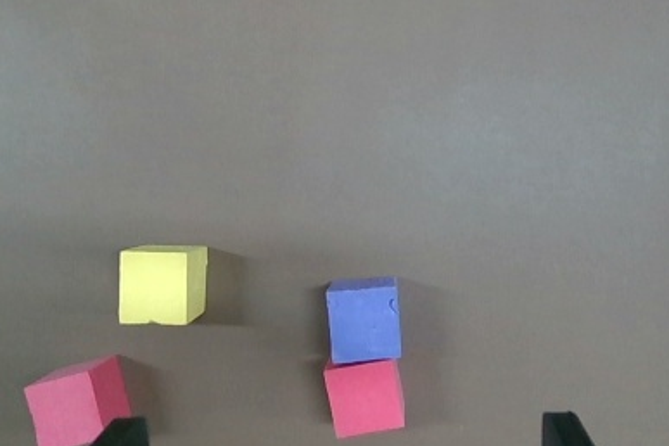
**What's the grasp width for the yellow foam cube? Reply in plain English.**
Looks like 2.8 in.

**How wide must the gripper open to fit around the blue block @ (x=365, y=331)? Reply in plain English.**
Around 2.4 in across.

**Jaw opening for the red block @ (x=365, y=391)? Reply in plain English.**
Close to 2.4 in.

